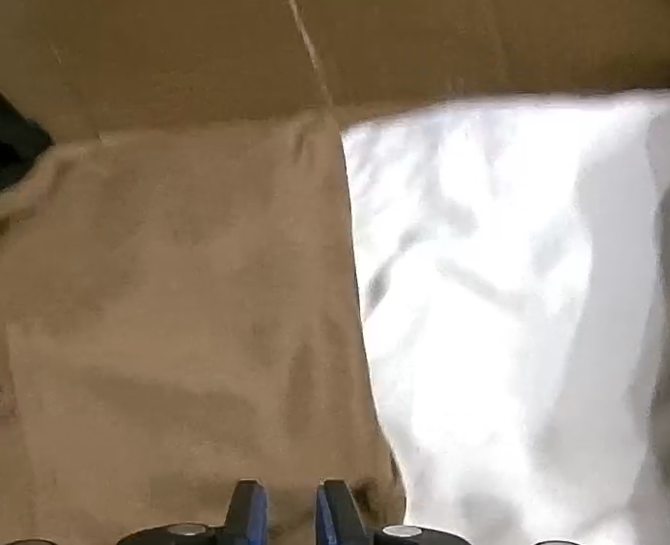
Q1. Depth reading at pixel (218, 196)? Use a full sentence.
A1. The distance between the lens and pixel (218, 196) is 36.8 centimeters.

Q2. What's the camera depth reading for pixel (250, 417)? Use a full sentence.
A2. From where the picture was taken, pixel (250, 417) is about 25.7 centimeters away.

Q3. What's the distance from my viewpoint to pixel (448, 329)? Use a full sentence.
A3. Pixel (448, 329) is at a depth of 27.7 centimeters.

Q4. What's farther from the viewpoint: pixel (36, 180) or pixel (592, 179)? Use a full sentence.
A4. From the camera's viewpoint, the farther of pixel (36, 180) and pixel (592, 179) is pixel (36, 180).

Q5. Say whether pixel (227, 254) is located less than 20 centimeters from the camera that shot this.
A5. No.

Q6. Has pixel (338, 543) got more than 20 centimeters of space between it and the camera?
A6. No.

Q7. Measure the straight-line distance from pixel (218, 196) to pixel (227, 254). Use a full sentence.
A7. The actual distance between pixel (218, 196) and pixel (227, 254) is close to 4.6 centimeters.

